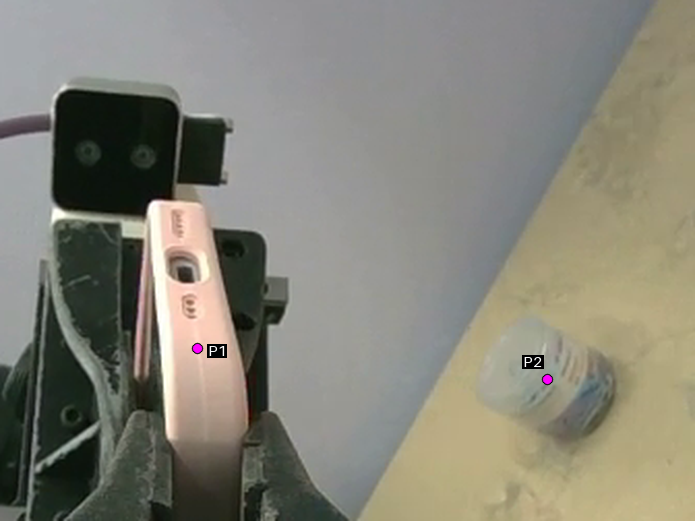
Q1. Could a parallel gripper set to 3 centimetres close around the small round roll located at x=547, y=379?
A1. No.

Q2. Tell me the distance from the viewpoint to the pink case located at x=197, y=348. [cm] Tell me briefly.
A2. The camera sees the pink case located at x=197, y=348 at a depth of 13.2 centimetres.

